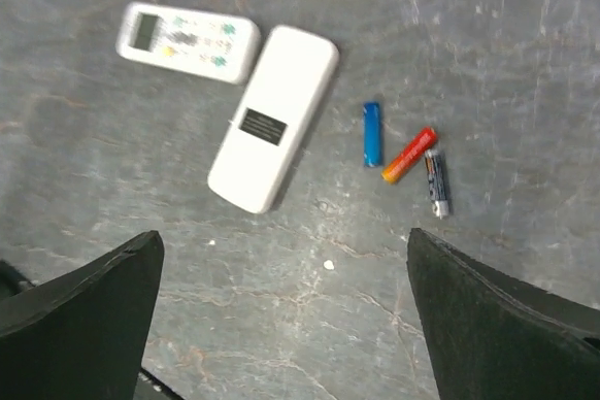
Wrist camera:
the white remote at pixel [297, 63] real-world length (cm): 13.3
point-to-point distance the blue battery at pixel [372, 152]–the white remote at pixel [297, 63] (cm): 8.4
